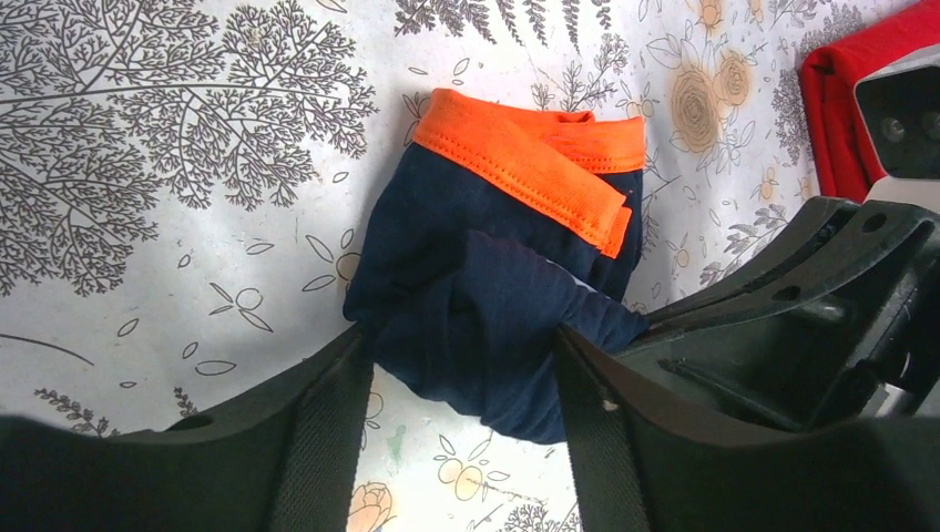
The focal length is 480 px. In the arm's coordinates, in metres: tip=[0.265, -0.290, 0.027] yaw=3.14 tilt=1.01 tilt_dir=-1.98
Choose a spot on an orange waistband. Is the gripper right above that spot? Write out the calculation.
Orange waistband: at (521, 161)
Going straight down, the gripper lands at: (465, 331)
Offset right in the image ≈ 0.013 m
Offset up in the image ≈ 0.052 m
Image right, in the arm's axes = (cos(yaw), sin(yaw)) = (cos(3.14), sin(3.14)) = (-1.000, 0.002)
Image up, in the arm's axes = (-sin(yaw), cos(yaw)) = (-0.002, -1.000)
Move = offset right × image right + offset up × image up = 0.013 × (-1.000, 0.002) + 0.052 × (-0.002, -1.000) = (-0.013, -0.052) m
Goal = tip + move = (0.265, -0.290) + (-0.013, -0.052) = (0.252, -0.342) m
Distance to move = √((-0.013)² + (-0.052)²) = 0.054 m
Lined up (within 0.02 m)? 0.054 ≥ 0.02, so no
